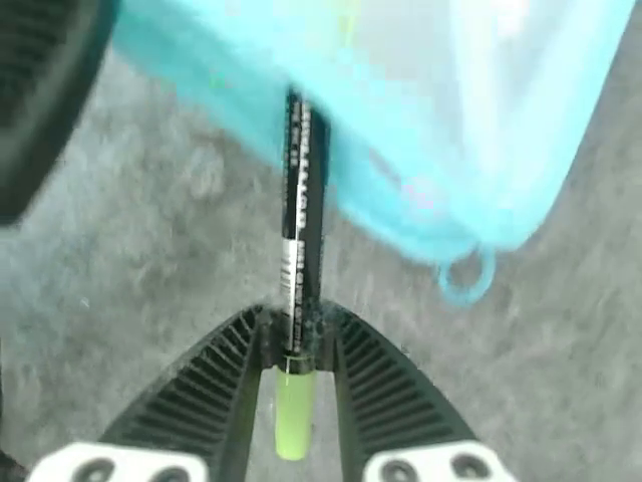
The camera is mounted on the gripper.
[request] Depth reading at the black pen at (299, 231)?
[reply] 112 millimeters, roughly.
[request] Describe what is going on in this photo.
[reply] A gripper with two dark ridged fingers is holding a black pen-like object with a light green end. The other end of it is at a light blue, partly see-through pouch with a small loop, above a mottled grey surface. Part of another dark object shows at the upper left.
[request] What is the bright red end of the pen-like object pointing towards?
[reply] Its end is light green, not red; it points towards the bottom of the photo.
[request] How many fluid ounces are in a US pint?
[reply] 16 US fluid ounces
